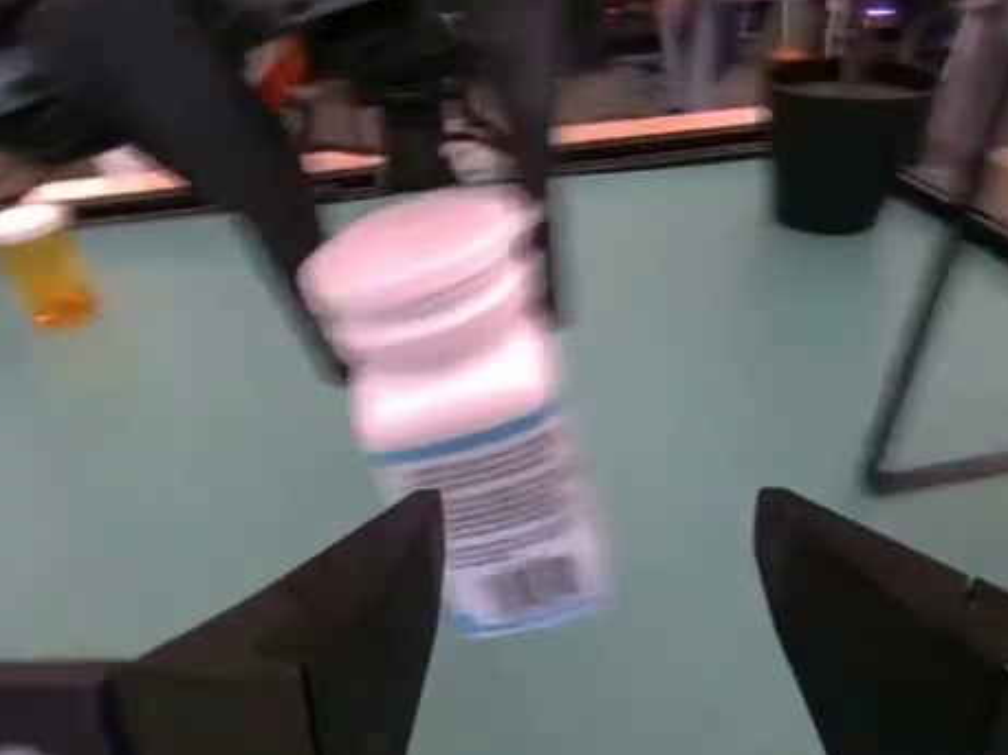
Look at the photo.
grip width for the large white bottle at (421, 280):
35 mm
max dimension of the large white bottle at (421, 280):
85 mm
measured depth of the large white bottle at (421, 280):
112 mm
